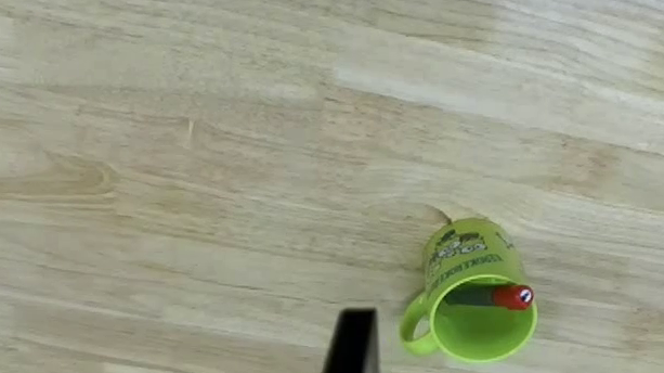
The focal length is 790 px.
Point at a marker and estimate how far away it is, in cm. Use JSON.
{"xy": [512, 297], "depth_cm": 60.7}
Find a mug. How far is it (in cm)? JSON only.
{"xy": [479, 335], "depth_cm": 66.3}
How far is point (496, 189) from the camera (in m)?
0.681
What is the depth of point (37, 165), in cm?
63.9
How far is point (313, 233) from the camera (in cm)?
69.0
